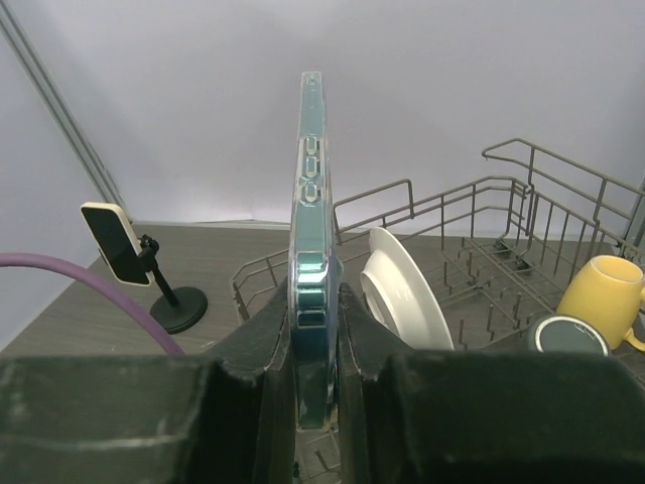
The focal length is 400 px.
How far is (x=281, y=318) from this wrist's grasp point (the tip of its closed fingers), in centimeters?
4.9

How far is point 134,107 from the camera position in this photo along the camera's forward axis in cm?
86.9

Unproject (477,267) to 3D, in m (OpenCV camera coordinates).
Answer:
(0.276, 0.047, 0.708)

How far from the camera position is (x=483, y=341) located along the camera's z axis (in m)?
0.584

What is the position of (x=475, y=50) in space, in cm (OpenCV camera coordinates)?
(23.9, -30.1, 61.7)

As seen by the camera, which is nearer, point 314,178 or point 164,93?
point 314,178

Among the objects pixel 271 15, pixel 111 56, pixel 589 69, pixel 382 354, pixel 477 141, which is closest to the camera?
pixel 382 354

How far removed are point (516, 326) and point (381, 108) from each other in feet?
1.418

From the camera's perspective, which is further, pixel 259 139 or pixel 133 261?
pixel 259 139

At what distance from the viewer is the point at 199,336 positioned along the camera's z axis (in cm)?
70.5

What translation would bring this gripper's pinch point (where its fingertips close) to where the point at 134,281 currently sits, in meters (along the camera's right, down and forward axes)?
(-0.306, 0.047, 0.490)

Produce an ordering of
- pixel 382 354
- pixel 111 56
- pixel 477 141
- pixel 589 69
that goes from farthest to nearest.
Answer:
pixel 111 56 → pixel 477 141 → pixel 589 69 → pixel 382 354

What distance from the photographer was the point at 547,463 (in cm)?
2.9

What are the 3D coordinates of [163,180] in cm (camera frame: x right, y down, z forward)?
(-40.4, -15.3, 99.3)

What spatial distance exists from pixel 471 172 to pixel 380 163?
0.574 feet

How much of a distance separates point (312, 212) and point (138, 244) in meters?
0.568

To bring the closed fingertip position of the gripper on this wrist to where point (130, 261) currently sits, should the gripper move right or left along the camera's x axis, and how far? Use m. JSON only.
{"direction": "left", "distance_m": 0.299}

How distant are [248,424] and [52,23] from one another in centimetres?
101.8

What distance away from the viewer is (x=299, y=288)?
0.090 metres

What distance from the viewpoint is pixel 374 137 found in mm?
761

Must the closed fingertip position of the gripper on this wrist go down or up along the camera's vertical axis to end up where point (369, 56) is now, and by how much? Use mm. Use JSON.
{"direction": "up", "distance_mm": 331}

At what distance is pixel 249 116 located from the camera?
0.805m

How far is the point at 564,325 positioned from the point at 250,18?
0.667 meters

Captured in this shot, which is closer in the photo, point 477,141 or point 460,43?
point 460,43

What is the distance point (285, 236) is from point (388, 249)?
1.459 feet

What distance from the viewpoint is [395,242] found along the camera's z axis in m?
0.465

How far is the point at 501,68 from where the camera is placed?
0.623m
